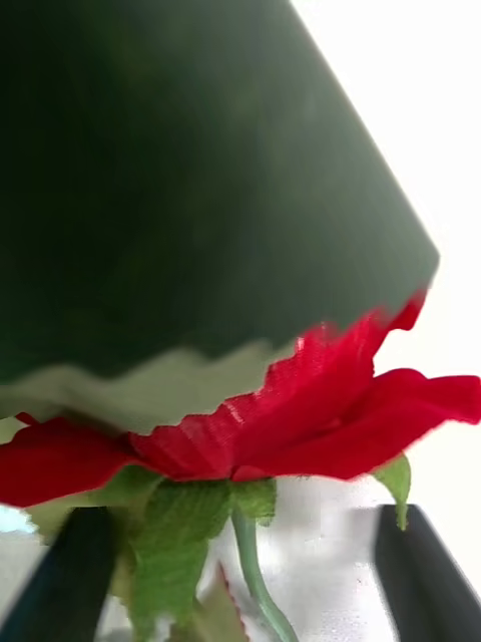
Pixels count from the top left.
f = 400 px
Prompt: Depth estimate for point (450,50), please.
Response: 0.11m, roughly.

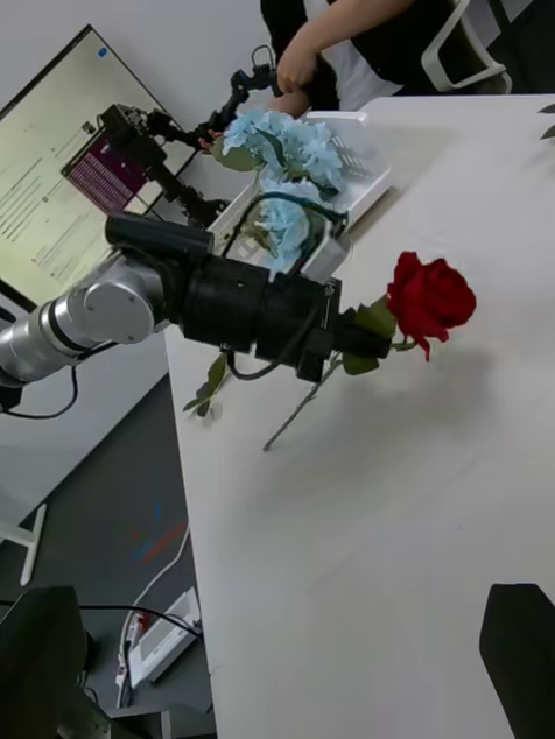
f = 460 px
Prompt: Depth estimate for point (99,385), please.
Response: 2.77m, roughly.

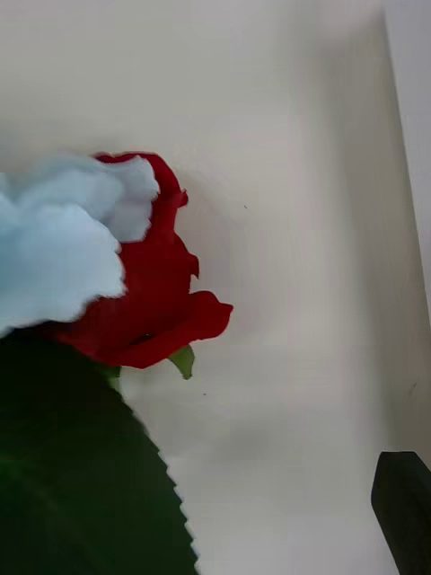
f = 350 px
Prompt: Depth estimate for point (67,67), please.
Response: 0.13m, roughly.

